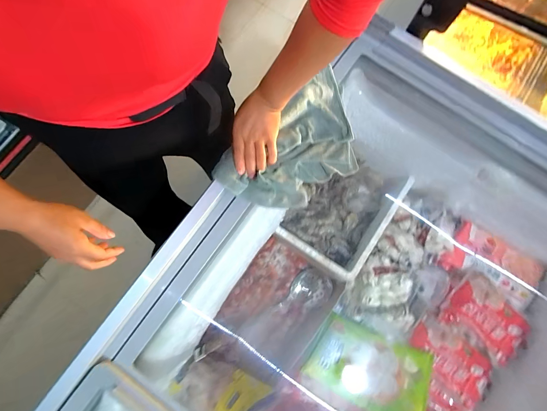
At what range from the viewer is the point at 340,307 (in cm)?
86.0

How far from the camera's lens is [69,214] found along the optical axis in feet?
1.257

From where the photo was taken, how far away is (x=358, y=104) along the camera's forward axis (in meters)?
0.710

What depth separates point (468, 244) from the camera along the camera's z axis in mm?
852

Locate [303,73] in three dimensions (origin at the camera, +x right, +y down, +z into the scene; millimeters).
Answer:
(48, -212, 441)

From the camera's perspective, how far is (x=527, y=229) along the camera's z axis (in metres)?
0.723

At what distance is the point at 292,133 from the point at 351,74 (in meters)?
0.238

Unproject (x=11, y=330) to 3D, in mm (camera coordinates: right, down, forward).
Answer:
(-1125, 534, 1178)

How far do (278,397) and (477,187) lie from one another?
0.732 metres

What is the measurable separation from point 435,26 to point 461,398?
895 mm

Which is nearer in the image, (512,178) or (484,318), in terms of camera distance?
(512,178)

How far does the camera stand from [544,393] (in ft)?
2.194

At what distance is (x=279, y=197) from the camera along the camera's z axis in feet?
1.724

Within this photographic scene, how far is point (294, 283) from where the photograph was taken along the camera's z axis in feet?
2.720

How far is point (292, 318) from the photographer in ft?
2.725

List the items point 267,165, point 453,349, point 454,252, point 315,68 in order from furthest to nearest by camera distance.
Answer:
point 454,252
point 453,349
point 267,165
point 315,68

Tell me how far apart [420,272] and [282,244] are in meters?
0.383

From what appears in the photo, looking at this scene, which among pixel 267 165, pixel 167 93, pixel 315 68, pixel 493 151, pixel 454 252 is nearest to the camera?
pixel 167 93

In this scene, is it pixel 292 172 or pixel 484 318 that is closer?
pixel 292 172

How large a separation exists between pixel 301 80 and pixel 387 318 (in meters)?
0.675

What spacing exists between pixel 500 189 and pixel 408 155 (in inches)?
8.90

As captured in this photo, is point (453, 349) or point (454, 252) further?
point (454, 252)

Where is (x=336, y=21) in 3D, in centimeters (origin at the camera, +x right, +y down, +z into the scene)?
(8.1, -23.9, 35.6)
